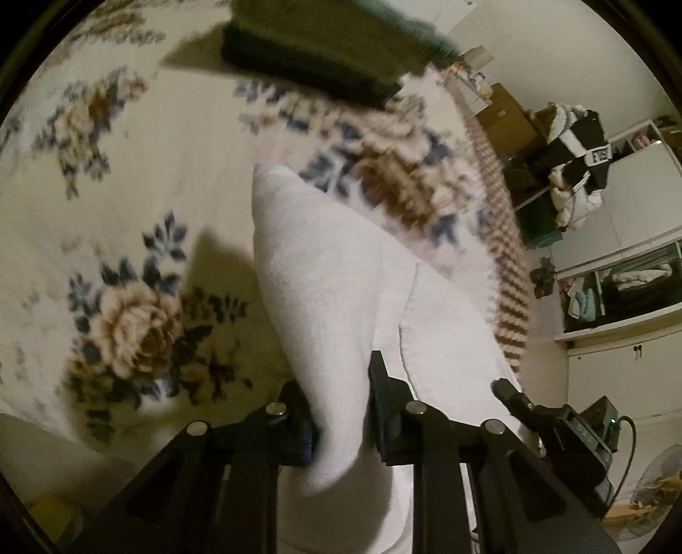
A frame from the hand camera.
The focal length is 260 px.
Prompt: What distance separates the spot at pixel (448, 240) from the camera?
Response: Depth: 0.386 meters.

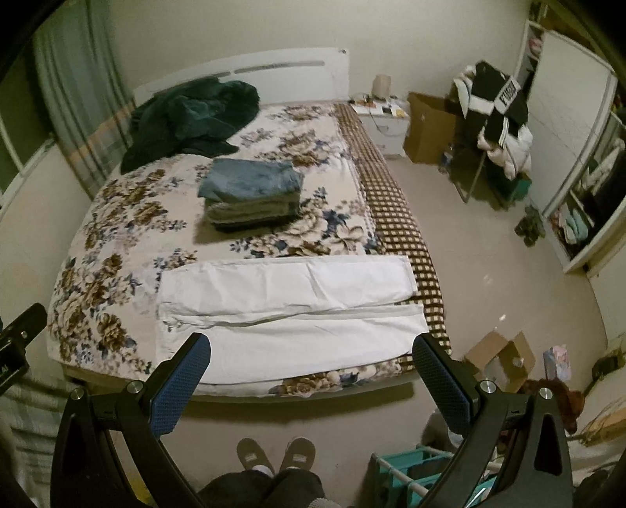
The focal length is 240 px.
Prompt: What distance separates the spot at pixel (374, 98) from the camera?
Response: Depth: 1.683 meters.

